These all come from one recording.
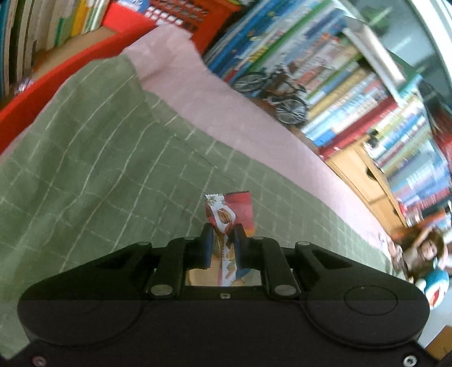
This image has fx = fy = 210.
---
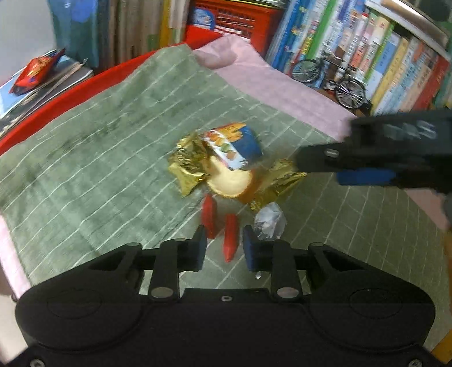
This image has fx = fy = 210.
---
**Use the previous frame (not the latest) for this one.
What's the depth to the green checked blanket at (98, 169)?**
Approximately 161 mm

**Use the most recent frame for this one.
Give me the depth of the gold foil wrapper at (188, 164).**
Approximately 209 mm

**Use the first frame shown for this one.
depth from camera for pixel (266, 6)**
Approximately 250 mm

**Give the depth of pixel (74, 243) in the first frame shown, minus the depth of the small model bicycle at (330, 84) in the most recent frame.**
-264 mm

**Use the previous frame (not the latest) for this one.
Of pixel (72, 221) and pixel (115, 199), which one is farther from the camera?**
Pixel (115, 199)

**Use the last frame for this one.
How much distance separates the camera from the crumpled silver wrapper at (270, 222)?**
Approximately 184 mm

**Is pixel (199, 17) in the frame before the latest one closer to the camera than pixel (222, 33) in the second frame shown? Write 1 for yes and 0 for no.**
1

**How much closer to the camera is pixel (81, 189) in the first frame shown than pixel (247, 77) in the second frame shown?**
232 mm

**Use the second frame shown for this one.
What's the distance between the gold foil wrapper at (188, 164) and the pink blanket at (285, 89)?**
Approximately 277 mm

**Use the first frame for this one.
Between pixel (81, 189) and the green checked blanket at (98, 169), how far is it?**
Approximately 25 mm

